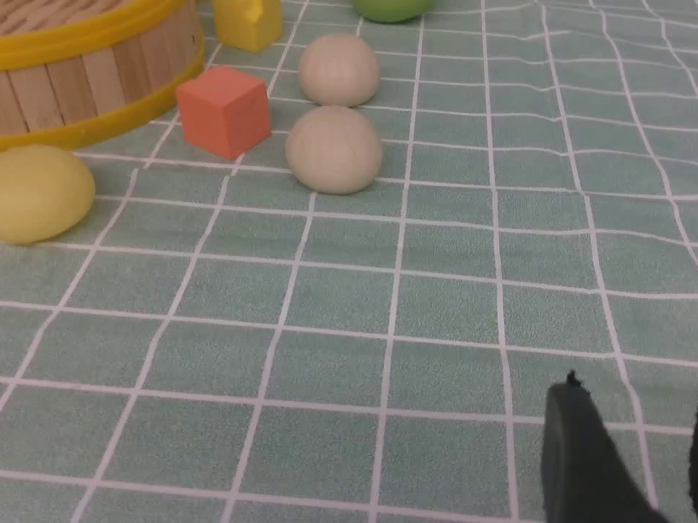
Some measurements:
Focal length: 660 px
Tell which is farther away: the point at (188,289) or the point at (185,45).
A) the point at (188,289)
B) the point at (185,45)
B
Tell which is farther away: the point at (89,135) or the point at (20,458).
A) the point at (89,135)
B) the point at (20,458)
A
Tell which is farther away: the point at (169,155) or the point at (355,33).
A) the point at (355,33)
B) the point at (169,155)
A
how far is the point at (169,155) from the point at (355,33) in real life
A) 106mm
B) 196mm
B
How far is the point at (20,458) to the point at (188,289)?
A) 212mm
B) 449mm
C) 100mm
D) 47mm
C
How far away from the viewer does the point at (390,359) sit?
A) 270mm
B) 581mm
A
